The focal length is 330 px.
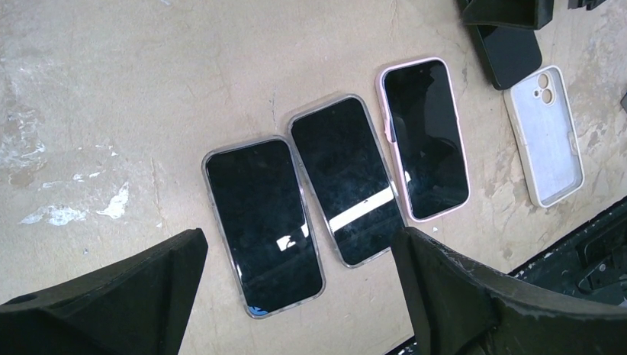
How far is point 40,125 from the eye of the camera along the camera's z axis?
0.767ft

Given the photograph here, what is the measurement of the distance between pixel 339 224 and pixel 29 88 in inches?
10.02

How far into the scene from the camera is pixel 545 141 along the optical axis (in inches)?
14.62

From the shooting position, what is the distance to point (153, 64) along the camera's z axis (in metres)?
0.25

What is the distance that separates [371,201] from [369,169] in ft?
0.10

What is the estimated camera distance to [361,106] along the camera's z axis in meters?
0.29

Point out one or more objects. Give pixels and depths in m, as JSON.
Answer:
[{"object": "white case", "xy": [545, 134], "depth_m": 0.370}]

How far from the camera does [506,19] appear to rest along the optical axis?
272 millimetres

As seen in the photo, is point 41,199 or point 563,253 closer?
point 41,199

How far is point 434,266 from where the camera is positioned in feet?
0.34

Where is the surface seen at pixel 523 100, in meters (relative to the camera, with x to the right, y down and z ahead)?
(0.234, -0.085, 0.358)

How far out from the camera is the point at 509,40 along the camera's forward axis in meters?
0.33

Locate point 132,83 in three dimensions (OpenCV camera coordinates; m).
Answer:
(-0.137, -0.071, 0.248)

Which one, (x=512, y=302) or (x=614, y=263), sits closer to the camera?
(x=512, y=302)

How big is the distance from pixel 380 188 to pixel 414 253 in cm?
18.2

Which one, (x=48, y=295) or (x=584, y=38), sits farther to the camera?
(x=584, y=38)

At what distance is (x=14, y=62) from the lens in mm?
227
